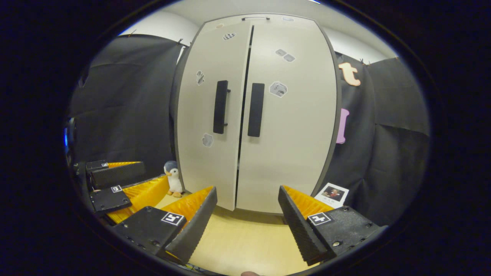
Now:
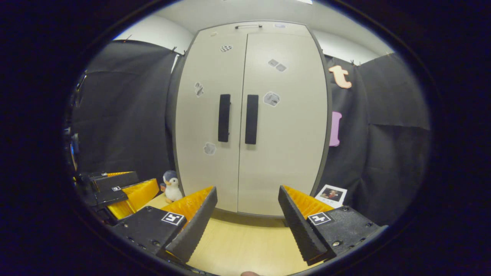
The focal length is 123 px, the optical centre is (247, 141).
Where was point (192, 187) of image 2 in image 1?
[192, 179]
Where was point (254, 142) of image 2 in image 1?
[257, 135]
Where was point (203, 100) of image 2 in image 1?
[204, 89]
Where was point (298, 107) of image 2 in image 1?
[305, 99]
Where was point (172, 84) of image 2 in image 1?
[176, 74]
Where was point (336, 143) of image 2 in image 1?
[342, 141]
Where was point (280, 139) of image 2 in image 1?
[286, 132]
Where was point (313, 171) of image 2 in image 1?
[318, 168]
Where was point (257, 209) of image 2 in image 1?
[256, 205]
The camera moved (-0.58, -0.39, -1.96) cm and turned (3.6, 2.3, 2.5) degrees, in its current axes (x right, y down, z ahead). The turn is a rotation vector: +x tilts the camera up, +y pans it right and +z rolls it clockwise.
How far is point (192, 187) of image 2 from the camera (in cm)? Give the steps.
In image 1: (192, 179)
Lens distortion: too large to triangulate
Depth by eye ≈ 41.1 cm
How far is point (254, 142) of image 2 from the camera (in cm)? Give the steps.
In image 1: (257, 135)
Lens distortion: small
Without the rotation = (257, 135) rotated by (-3.6, -2.3, -2.5) degrees = (252, 142)
Parallax in x = 252 - 254 = -2 px, too small to triangulate
Depth by eye ≈ 29.1 cm
